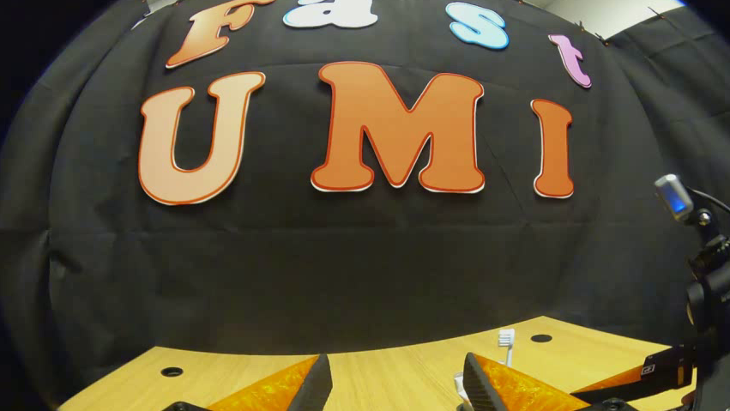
Q1. If you measured straight from the spot at <442, 68> to the spot at <304, 331> with a ruler, what would you get? Reply in plain English.
A1. A straight line from the spot at <442, 68> to the spot at <304, 331> would be 753 mm long.

Q2. How far away does the spot at <202, 256> sit from the point where this was shot? Reply in plain English.
A2. The depth at the spot at <202, 256> is 494 mm.

Q3. Estimate how far from the lens the spot at <304, 331> is. Reply in plain English.
A3. The depth of the spot at <304, 331> is 534 mm.

Q4. How far from the camera would you say the spot at <288, 128> is? Reply in plain English.
A4. From the lens, the spot at <288, 128> is about 513 mm away.

Q5. Which is closest to the camera between the spot at <442, 68> and the spot at <219, 81>? Reply in plain English.
A5. When the spot at <442, 68> and the spot at <219, 81> are compared by distance to the camera, the closer is the spot at <219, 81>.

Q6. how far away is the spot at <377, 172> from the camera in this shot
Reply in plain English.
A6. Looking through the camera, the spot at <377, 172> is about 550 mm away.

Q7. How much distance separates the camera from the spot at <504, 270>? Reply in plain English.
A7. The distance between the camera and the spot at <504, 270> comes out to 606 mm.

